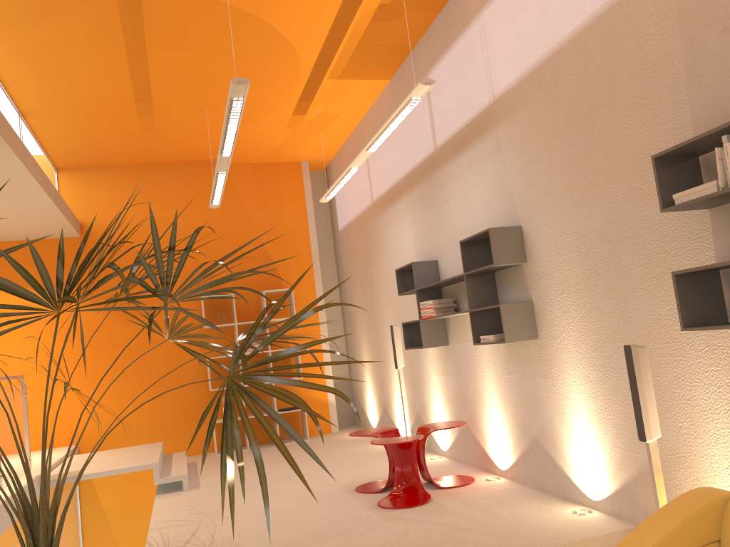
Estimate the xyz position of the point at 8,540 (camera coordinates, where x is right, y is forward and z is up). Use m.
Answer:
(-2.66, 4.71, -1.99)

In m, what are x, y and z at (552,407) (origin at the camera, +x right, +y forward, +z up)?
(1.25, 4.21, -0.89)

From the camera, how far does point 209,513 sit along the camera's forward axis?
492cm

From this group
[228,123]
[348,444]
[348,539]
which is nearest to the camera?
[348,539]

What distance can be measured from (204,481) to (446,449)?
94.6 inches

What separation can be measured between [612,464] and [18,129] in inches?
239

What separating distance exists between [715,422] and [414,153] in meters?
3.89

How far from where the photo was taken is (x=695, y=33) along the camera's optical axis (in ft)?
9.34

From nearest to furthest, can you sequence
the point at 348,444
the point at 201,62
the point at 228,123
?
the point at 228,123, the point at 201,62, the point at 348,444

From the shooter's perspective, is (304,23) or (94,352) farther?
(94,352)

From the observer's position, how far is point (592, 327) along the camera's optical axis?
147 inches

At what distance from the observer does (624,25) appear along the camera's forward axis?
3272 millimetres

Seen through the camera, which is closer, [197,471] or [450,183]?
[450,183]

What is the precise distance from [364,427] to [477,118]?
5.14 meters

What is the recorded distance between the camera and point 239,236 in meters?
8.68

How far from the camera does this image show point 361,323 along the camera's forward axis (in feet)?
27.7

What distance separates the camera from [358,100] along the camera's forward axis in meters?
7.07

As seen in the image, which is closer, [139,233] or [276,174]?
[139,233]

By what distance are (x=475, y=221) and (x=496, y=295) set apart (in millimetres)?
653

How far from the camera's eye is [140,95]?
20.5 feet

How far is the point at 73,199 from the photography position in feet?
26.8

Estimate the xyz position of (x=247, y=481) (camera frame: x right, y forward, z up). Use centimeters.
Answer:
(-111, 600, -198)

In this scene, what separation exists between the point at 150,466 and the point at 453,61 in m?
4.50
